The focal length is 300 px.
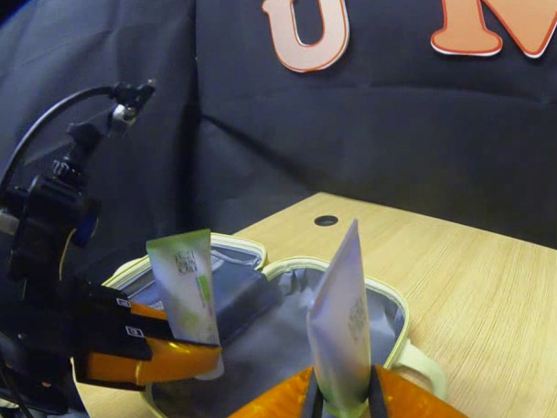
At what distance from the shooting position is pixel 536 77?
0.850 ft

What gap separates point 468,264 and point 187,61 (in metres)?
1.051

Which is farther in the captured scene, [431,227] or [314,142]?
[314,142]

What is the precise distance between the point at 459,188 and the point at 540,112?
231 millimetres

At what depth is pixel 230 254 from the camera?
0.463 m

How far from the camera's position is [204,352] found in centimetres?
20.0

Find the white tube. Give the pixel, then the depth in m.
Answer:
(341, 322), 0.093 m

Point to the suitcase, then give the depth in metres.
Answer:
(263,336), 0.334 metres

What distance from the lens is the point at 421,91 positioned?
1.404ft

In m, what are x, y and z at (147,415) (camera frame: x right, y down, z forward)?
(-0.184, 0.271, 0.247)

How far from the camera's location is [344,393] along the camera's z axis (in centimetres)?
9.7

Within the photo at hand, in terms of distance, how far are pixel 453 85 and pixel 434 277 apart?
1.178ft

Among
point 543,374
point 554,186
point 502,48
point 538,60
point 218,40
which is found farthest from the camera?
point 218,40

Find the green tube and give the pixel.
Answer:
(186,285)

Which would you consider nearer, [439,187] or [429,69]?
[429,69]

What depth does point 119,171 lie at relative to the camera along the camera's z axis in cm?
83.4

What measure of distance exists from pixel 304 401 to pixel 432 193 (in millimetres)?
531

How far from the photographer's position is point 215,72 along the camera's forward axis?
0.833m

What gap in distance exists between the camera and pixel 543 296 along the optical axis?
27.4cm

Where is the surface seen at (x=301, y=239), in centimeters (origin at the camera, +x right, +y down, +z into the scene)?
(4.5, 6.7, 57.4)
